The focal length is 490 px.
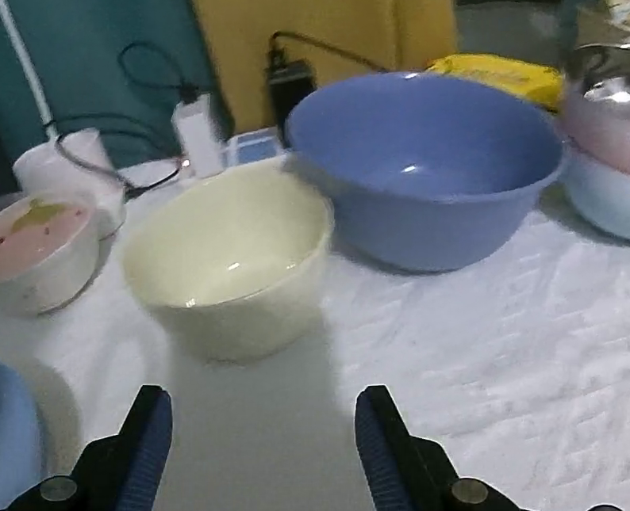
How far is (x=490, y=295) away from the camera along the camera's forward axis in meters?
0.280

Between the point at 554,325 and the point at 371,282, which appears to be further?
the point at 371,282

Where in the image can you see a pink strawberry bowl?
(26, 258)

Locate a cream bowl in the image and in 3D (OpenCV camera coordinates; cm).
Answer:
[228, 264], at (-5.7, 0.6, 32.1)

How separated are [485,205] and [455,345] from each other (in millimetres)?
82

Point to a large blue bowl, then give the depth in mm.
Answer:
(420, 172), 348 mm

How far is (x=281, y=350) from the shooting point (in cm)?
27.6

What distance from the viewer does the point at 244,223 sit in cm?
31.1

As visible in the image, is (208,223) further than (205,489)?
Yes

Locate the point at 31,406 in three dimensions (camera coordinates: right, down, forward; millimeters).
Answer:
(-139, 75, 204)

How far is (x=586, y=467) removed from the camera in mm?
186

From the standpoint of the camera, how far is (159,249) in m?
0.287

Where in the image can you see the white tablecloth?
[547, 386]

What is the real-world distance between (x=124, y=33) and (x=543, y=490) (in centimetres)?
47.3

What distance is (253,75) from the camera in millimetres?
418

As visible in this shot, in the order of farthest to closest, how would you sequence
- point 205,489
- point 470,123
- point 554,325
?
point 470,123
point 554,325
point 205,489

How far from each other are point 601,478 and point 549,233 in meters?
0.177

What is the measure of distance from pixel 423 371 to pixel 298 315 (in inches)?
2.85

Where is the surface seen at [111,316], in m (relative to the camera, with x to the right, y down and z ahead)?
(-0.142, 0.043, 0.319)

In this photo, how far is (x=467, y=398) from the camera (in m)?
0.230

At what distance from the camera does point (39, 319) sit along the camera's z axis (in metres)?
0.326
